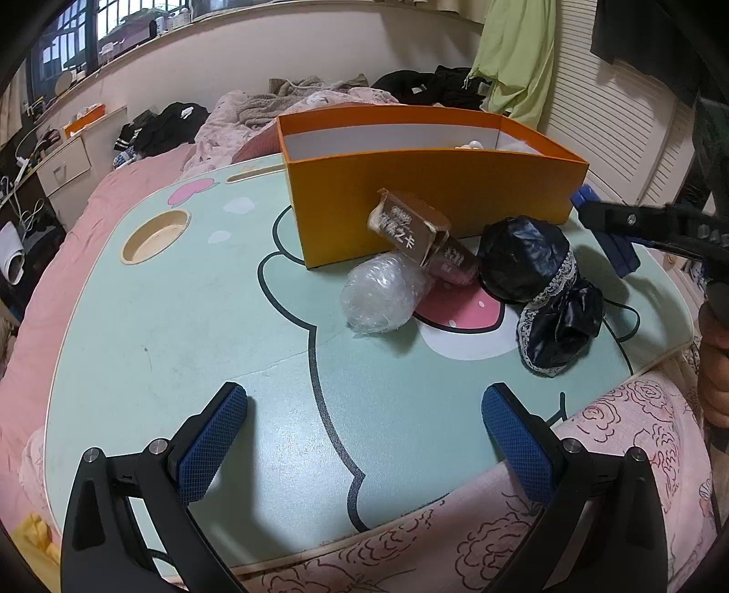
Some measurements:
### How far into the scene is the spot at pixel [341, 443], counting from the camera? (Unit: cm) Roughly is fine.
10 centimetres

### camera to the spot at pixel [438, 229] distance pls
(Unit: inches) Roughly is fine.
4 inches

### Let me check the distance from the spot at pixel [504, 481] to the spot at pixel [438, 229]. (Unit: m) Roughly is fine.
0.10 metres

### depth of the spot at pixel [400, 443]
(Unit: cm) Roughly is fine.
10 centimetres

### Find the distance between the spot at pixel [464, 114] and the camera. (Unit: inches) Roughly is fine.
9 inches

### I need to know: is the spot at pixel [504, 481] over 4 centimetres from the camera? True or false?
true

